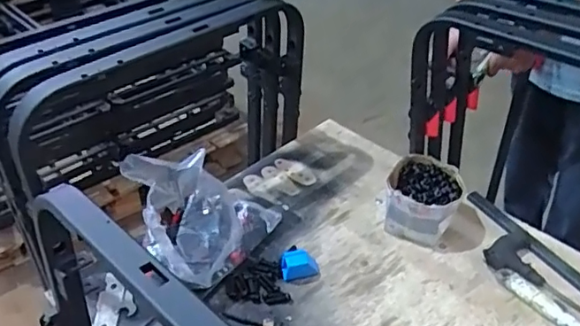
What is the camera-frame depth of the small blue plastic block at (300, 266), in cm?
84.1
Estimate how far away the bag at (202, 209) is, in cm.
88.1
